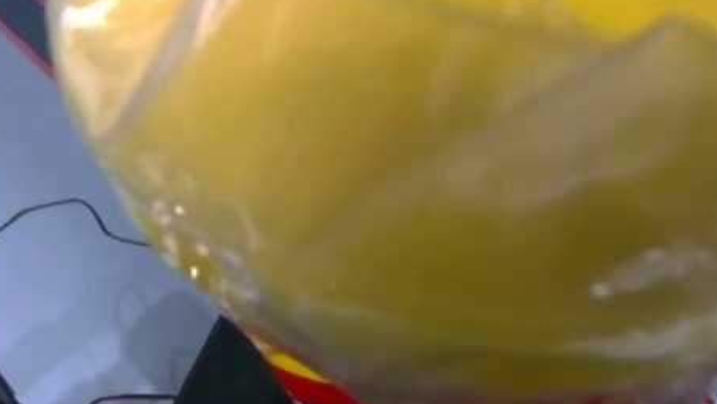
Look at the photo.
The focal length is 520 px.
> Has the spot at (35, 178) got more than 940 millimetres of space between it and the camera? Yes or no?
Yes.
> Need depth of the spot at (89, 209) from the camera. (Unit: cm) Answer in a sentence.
From the lens, the spot at (89, 209) is about 132.5 centimetres away.
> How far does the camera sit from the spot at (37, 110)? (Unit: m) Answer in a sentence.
The spot at (37, 110) has a depth from the camera of 1.445 metres.
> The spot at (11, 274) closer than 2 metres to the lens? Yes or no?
Yes.
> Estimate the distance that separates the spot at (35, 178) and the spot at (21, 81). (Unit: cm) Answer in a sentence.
In the real scene, the spot at (35, 178) and the spot at (21, 81) are separated by 32.8 centimetres, point to point.
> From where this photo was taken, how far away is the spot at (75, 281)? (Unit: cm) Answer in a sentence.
Along the camera's viewing axis, the spot at (75, 281) is 125.2 centimetres out.
